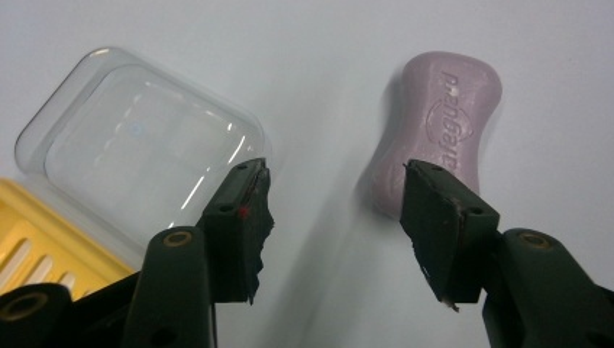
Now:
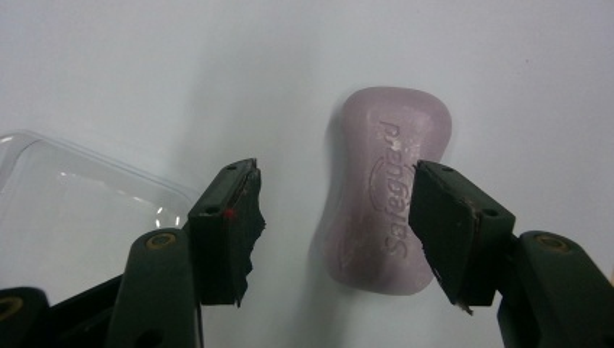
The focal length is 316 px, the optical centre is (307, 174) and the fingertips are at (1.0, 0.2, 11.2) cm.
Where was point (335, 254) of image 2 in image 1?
[387, 178]
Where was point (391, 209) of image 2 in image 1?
[444, 143]
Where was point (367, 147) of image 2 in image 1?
[427, 90]
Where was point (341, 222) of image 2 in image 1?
[395, 152]
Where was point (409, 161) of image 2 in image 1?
[464, 107]
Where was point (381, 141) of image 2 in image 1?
[441, 86]
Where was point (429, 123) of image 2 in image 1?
[484, 79]
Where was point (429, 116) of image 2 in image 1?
[485, 73]
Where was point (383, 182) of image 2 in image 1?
[439, 119]
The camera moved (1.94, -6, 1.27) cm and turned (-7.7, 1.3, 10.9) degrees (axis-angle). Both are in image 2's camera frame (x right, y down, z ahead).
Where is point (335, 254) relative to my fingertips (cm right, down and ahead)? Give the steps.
Match in image 1: (387, 178)
Lens distortion: small
With the camera's turn undone = (387, 178) rotated by (7.7, -1.3, -10.9) degrees = (376, 121)
Disparity in y = 121 − 254 = -133 px
Pixels from centre = 121 − 174 = -53 px
Depth = (focal length × move down − pixels from centre × move ahead) ÷ disparity = (316 × (-6) − (-53) × 1.27) ÷ (-133) = (-1896 − (-67.31)) ÷ (-133) = -1828.69 ÷ (-133) = 13.7 cm
Right of the camera = (x − centre x) × depth ÷ focal length = (335 − 307) × 13.7 ÷ 316 = 1.2 cm
Down from the camera = (y − centre y) × depth ÷ focal length = (254 − 174) × 13.7 ÷ 316 = 3.5 cm
From the fingertips = (right, down, depth) − fingertips = (1.2, 3.5, 13.7) − (1.0, 0.2, 11.2) = (0.2, 3.3, 2.5) cm
Between the fingers? no
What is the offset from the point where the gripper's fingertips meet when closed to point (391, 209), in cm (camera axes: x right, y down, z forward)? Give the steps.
Match in image 1: (444, 143)
Lens distortion: small
With the camera's turn undone = (444, 143) rotated by (7.7, -1.3, -10.9) degrees = (427, 75)
Disparity in y = 75 − 209 = -134 px
Pixels from centre = 75 − 174 = -99 px
Depth = (focal length × move down − pixels from centre × move ahead) ÷ disparity = (316 × (-6) − (-99) × 1.27) ÷ (-134) = (-1896 − (-125.73)) ÷ (-134) = -1770.27 ÷ (-134) = 13.2 cm
Right of the camera = (x − centre x) × depth ÷ focal length = (391 − 307) × 13.2 ÷ 316 = 3.5 cm
Down from the camera = (y − centre y) × depth ÷ focal length = (209 − 174) × 13.2 ÷ 316 = 1.5 cm
From the fingertips = (right, down, depth) − fingertips = (3.5, 1.5, 13.2) − (1.0, 0.2, 11.2) = (2.5, 1.3, 2.0) cm
Between the fingers? no
